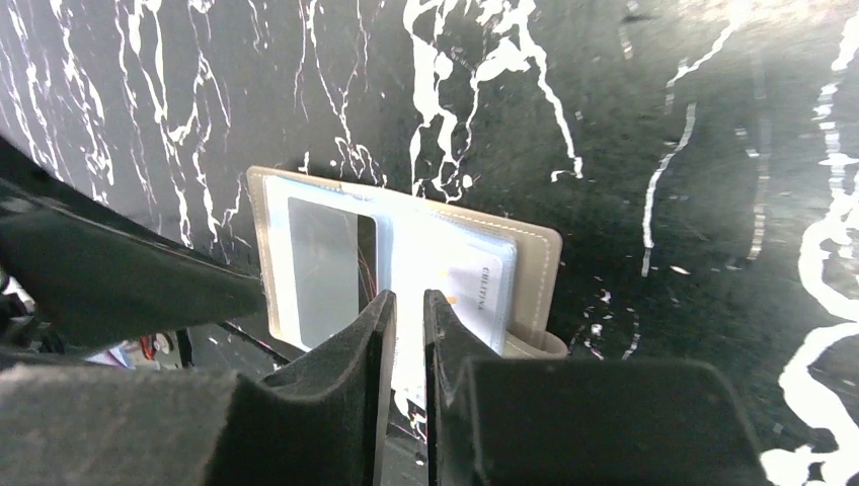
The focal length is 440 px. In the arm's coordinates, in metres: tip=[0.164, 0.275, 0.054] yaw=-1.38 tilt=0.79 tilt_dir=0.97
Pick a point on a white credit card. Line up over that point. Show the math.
White credit card: at (474, 288)
Where the gripper would land: (460, 267)
Offset right in the image ≈ 0.007 m
Offset up in the image ≈ -0.007 m
Image right, in the arm's axes = (cos(yaw), sin(yaw)) = (cos(-1.38), sin(-1.38)) = (0.190, -0.982)
Image up, in the arm's axes = (-sin(yaw), cos(yaw)) = (0.982, 0.190)
Move = offset right × image right + offset up × image up = 0.007 × (0.190, -0.982) + (-0.007) × (0.982, 0.190) = (-0.006, -0.008) m
New position = tip + move = (0.164, 0.275) + (-0.006, -0.008) = (0.158, 0.267) m
Length of the move = √((-0.006)² + (-0.008)²) = 0.010 m
Lined up before moving (within 0.02 m)? 0.010 < 0.02, so yes
